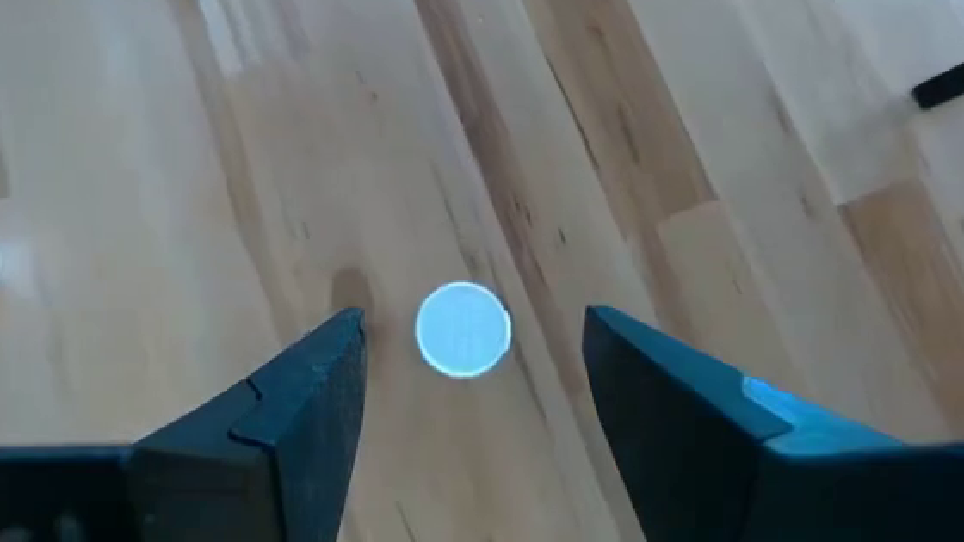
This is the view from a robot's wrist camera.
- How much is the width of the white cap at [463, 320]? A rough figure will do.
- 26 mm.
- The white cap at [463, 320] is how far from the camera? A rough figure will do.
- 154 mm.
